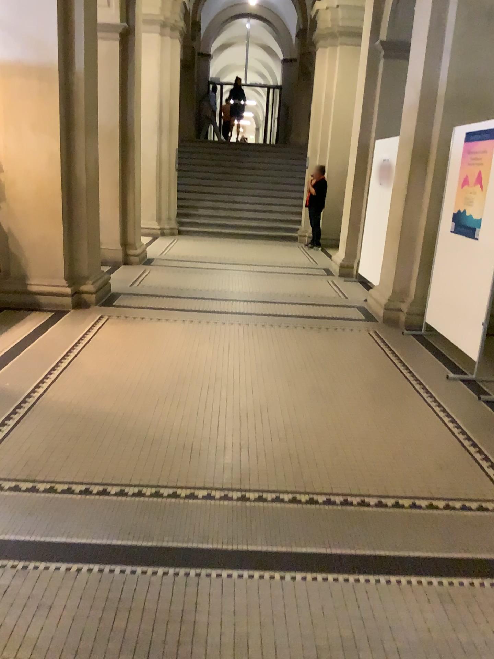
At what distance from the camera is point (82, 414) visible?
3.23 metres

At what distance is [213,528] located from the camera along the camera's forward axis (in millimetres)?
2301

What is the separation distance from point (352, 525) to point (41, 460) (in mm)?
1513

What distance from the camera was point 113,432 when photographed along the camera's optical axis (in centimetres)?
304

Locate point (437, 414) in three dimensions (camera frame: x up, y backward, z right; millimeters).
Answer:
(-592, -3539, 1230)

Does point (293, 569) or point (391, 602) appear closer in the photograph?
point (391, 602)

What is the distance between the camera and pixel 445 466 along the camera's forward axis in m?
2.90

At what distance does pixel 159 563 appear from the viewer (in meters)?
2.07

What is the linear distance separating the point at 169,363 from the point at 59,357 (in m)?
0.82

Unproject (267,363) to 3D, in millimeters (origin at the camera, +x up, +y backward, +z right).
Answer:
(-316, -4277, 167)

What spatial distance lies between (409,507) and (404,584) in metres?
0.51

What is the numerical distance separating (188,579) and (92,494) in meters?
0.69

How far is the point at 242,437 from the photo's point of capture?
122 inches

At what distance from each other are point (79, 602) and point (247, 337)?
3152 millimetres

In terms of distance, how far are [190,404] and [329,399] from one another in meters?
0.93

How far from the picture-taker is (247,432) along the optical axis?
3.15 m

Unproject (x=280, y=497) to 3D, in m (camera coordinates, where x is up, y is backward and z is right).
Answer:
(-0.81, -2.55, 0.16)

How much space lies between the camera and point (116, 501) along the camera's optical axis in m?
2.42

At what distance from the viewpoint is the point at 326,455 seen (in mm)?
2943
